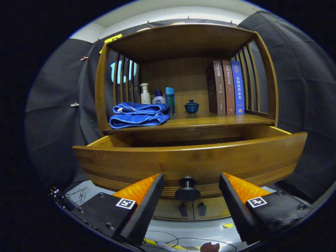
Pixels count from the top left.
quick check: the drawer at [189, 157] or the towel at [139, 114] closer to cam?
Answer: drawer
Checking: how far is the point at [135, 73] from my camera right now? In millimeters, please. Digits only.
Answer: 575
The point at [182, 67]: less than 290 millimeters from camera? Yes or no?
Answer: No
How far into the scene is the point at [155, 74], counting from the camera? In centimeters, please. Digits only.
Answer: 59
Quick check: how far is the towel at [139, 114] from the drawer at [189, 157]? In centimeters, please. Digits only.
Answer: 22
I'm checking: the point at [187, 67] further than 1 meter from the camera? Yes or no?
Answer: No
